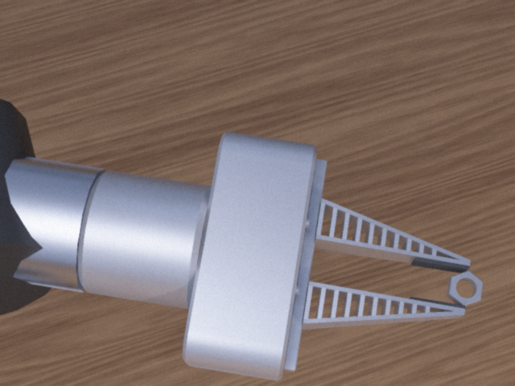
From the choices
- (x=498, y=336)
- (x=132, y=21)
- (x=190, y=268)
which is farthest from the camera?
(x=132, y=21)

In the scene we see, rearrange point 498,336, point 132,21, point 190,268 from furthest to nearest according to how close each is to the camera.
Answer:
point 132,21 → point 498,336 → point 190,268

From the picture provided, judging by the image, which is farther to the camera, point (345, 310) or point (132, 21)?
point (132, 21)

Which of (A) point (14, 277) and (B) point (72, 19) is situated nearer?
(A) point (14, 277)

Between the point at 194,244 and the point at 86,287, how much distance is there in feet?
0.206

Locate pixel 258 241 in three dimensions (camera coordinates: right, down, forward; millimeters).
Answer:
(1, 24, 446)

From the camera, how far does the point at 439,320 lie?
791 millimetres

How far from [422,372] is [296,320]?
1.139 ft

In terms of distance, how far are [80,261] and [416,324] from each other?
417 mm

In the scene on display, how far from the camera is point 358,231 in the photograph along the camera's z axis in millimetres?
460

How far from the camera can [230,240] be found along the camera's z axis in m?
0.446

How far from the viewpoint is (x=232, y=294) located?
17.31 inches

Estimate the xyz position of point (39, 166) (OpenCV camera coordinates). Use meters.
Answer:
(-0.111, -0.014, 0.462)

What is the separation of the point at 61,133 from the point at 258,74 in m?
0.203

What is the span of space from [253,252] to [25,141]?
0.140 meters

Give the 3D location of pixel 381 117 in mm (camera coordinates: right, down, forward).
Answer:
(121, -74, 891)

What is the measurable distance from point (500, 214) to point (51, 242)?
1.680ft

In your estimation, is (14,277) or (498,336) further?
(498,336)

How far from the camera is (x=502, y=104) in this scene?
2.949ft

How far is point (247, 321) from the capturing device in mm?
436

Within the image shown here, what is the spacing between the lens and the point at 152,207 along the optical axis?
44.6cm

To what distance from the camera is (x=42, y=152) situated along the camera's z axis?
871 millimetres

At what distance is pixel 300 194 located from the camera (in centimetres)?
45.2
